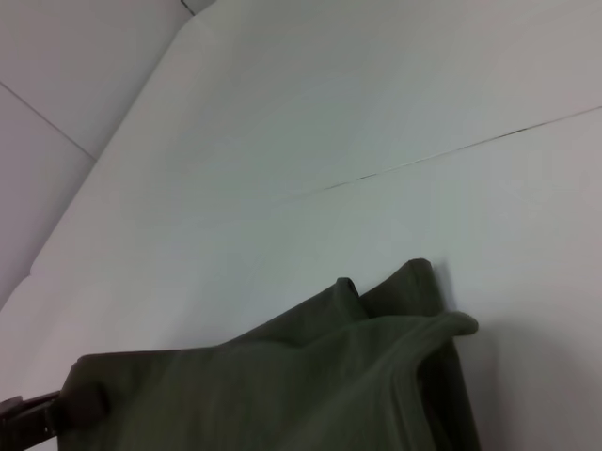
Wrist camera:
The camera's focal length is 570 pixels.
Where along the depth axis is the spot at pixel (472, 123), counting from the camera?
Somewhere near 38.6 cm.
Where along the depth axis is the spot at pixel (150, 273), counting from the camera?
Somewhere near 56.1 cm.
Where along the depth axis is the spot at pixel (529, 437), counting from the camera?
Somewhere near 23.5 cm.
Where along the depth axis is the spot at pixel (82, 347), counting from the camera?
Somewhere near 56.0 cm.
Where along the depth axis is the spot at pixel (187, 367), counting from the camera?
Somewhere near 40.3 cm.
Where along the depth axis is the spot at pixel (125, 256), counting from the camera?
Somewhere near 62.7 cm.
